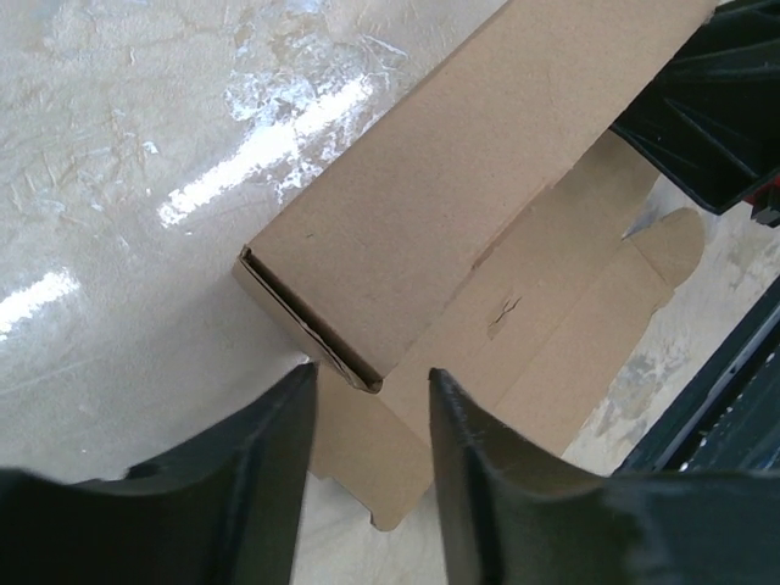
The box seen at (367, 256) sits 4 centimeters from the gripper's fingertips.
